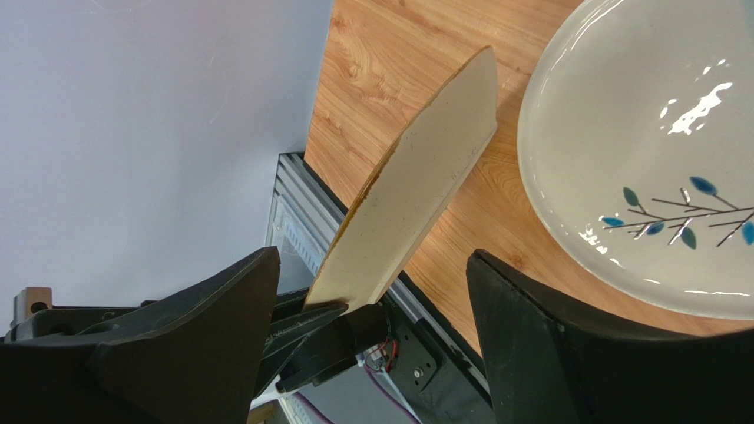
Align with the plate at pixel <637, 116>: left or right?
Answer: Right.
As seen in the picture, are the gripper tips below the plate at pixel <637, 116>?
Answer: Yes.
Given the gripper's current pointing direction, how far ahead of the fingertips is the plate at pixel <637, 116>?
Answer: 4.4 in.
